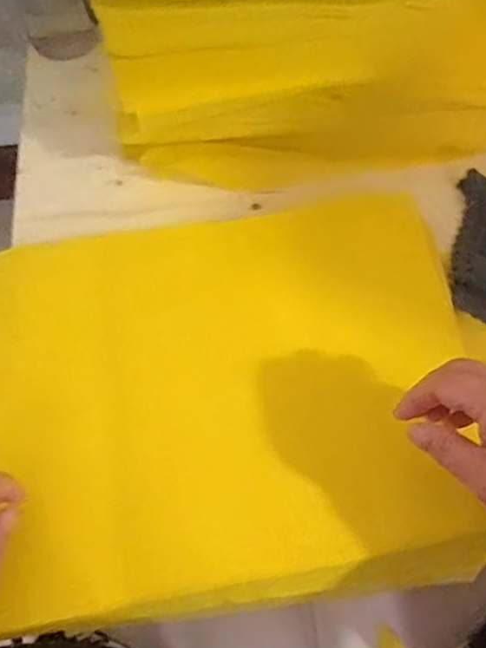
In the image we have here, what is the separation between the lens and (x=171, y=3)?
42.2cm

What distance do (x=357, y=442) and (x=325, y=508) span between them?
5.1cm

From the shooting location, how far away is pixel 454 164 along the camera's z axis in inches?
23.90

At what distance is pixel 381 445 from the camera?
441mm

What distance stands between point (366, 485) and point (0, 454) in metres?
0.245

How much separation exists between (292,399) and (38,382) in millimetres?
183

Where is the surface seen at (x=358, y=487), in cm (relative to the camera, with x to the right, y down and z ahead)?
(7.9, 11.0, 43.0)

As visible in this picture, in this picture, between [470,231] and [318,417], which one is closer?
[318,417]

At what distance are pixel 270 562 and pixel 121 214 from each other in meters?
0.326

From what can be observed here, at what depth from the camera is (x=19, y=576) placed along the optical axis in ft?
1.286

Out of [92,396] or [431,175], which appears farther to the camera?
[431,175]

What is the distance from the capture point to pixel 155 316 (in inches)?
19.52

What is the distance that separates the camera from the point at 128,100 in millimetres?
489

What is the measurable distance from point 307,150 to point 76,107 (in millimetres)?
252

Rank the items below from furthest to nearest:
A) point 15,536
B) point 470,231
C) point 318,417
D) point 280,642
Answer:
point 280,642 > point 470,231 > point 318,417 > point 15,536

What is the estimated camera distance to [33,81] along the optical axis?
26.20 inches

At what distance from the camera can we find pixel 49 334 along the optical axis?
1.595 ft

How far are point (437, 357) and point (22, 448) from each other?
0.299 metres

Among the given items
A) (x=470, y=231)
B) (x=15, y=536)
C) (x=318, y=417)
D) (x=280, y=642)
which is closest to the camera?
(x=15, y=536)

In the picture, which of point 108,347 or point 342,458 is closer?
point 342,458

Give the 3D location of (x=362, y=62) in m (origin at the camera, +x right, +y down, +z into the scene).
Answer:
(0.097, -0.213, 0.491)

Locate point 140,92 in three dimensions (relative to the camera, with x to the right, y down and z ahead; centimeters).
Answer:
(-7.9, -18.0, 48.4)

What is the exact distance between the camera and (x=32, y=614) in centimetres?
38.1
